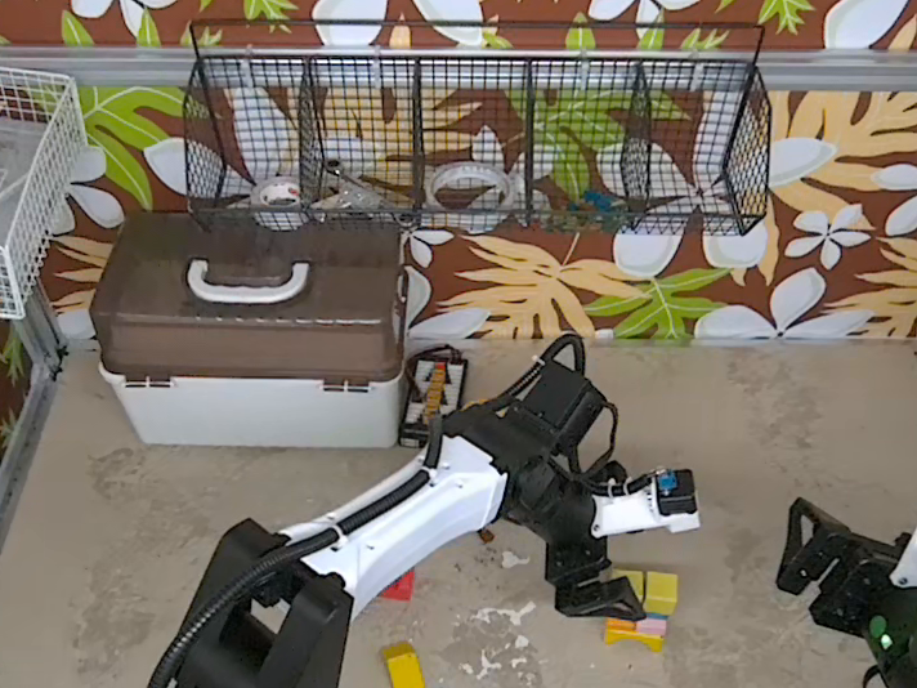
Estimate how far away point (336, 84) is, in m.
0.94
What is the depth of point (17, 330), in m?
1.21
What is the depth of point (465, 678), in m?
0.94
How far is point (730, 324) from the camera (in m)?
1.25
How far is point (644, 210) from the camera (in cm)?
109.5
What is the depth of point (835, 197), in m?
1.10
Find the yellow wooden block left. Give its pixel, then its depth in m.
(405, 664), 0.932 m
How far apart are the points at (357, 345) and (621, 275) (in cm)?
36.7
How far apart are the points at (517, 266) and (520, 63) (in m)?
0.29
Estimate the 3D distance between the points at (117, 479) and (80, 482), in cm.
4.7
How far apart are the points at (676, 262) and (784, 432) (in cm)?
24.7
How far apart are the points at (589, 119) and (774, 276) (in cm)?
35.9
